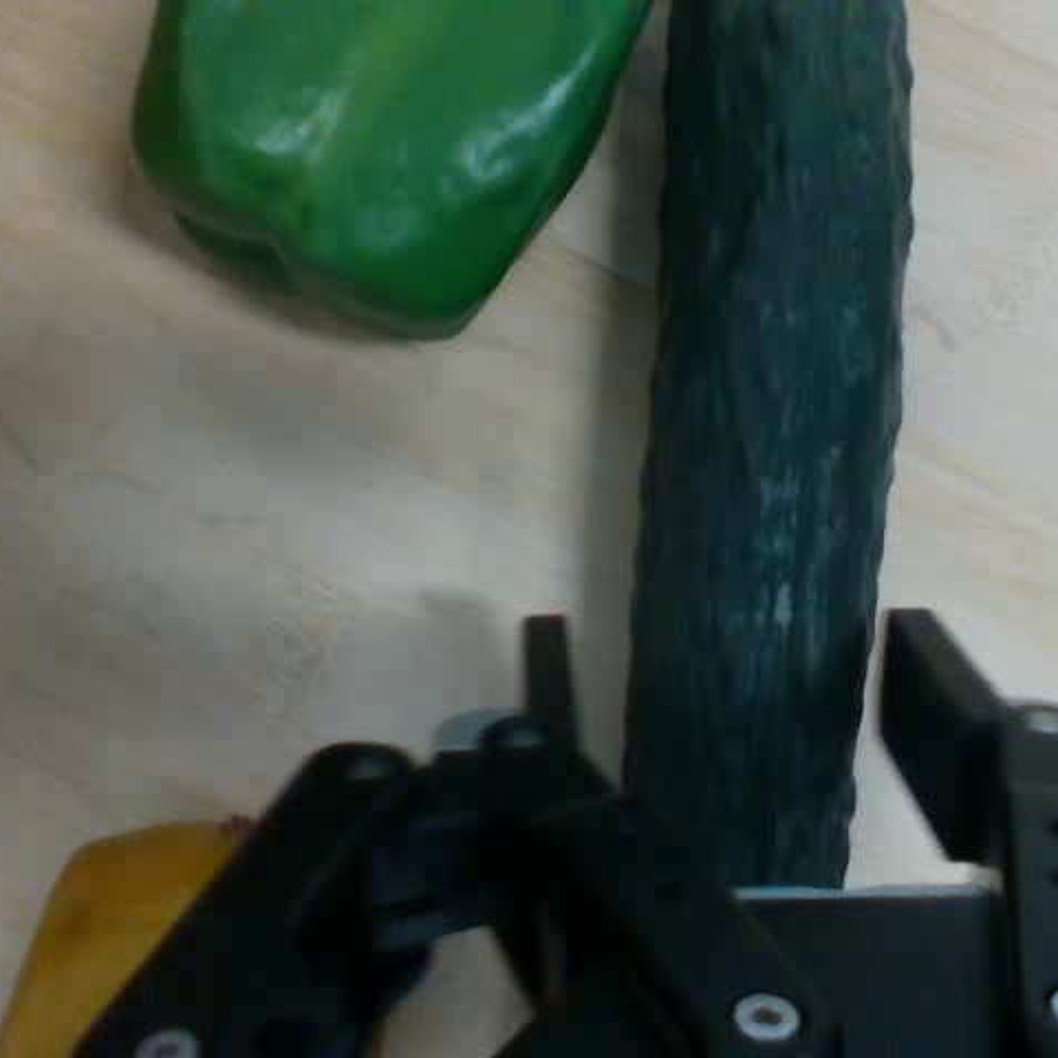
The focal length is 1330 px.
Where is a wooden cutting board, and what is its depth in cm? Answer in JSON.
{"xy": [139, 549], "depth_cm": 22.6}
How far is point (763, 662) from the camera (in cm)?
19.5
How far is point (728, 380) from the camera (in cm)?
20.0
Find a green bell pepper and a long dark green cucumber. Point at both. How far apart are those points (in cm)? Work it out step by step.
Green bell pepper: pixel (371, 133), depth ≈ 18.1 cm
Long dark green cucumber: pixel (765, 444), depth ≈ 19.7 cm
Offset in the image plane ≈ 7.0 cm
Depth offset = 19.7 - 18.1 = 1.6 cm
Total distance = √(offset in the image plane² + depth offset²) = √(7.0² + 1.6²) = 7.2 cm
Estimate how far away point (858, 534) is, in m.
0.199
